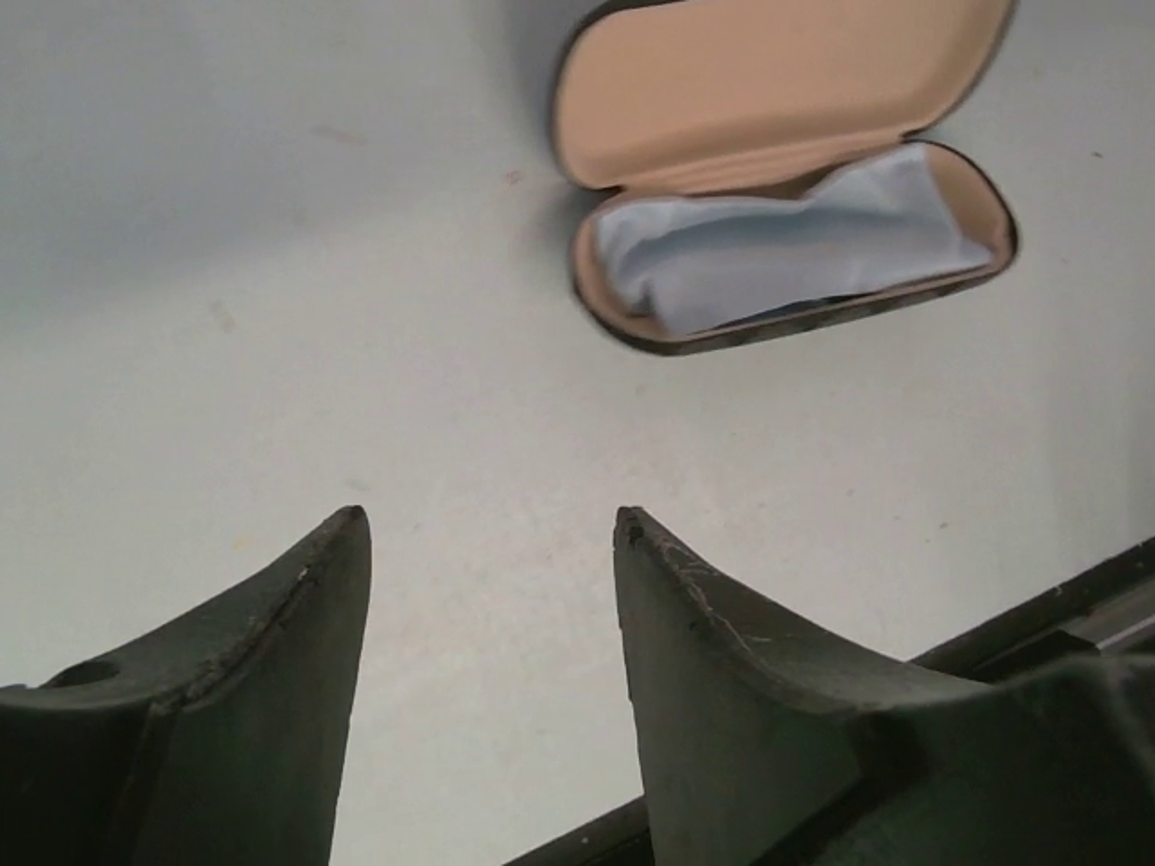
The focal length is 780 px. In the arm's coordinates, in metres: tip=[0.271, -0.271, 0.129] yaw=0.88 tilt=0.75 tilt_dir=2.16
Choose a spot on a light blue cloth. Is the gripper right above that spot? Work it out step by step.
Light blue cloth: at (710, 260)
Where the gripper would land: (401, 431)
Gap right in the image ≈ 0.097 m
Gap up in the image ≈ 0.057 m
Image right, in the arm's axes = (cos(yaw), sin(yaw)) = (cos(0.88), sin(0.88)) = (0.637, 0.771)
Image up, in the arm's axes = (-sin(yaw), cos(yaw)) = (-0.771, 0.637)
Move = gap right * image right + gap up * image up = 0.097 * (0.637, 0.771) + 0.057 * (-0.771, 0.637) = (0.018, 0.111) m
Target = tip + move = (0.271, -0.271) + (0.018, 0.111) = (0.289, -0.160) m
Distance to move = sqrt(0.018^2 + 0.111^2) = 0.112 m
Lined up (within 0.02 m)? 0.112 >= 0.02, so no
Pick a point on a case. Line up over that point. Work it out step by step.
Case: at (726, 98)
Where the gripper would land: (401, 431)
Gap right in the image ≈ 0.110 m
Gap up in the image ≈ 0.112 m
Image right, in the arm's axes = (cos(yaw), sin(yaw)) = (cos(0.88), sin(0.88)) = (0.637, 0.771)
Image up, in the arm's axes = (-sin(yaw), cos(yaw)) = (-0.771, 0.637)
Move = gap right * image right + gap up * image up = 0.110 * (0.637, 0.771) + 0.112 * (-0.771, 0.637) = (-0.016, 0.156) m
Target = tip + move = (0.271, -0.271) + (-0.016, 0.156) = (0.255, -0.115) m
Distance to move = sqrt((-0.016)^2 + 0.156^2) = 0.157 m
Already lined up (within 0.02 m)? 0.157 >= 0.02, so no
